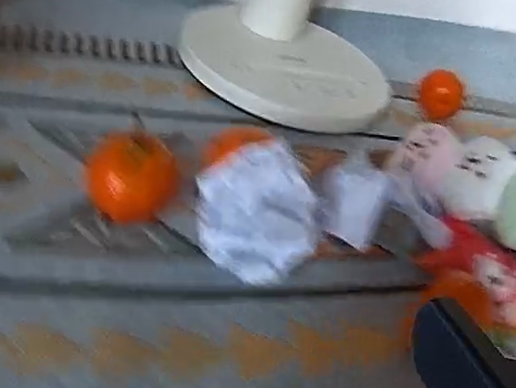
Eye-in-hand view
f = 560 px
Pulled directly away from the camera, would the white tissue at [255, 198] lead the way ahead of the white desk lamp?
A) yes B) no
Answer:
B
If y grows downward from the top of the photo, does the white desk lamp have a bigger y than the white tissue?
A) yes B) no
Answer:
B
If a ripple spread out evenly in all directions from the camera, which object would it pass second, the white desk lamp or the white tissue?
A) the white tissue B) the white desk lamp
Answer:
B
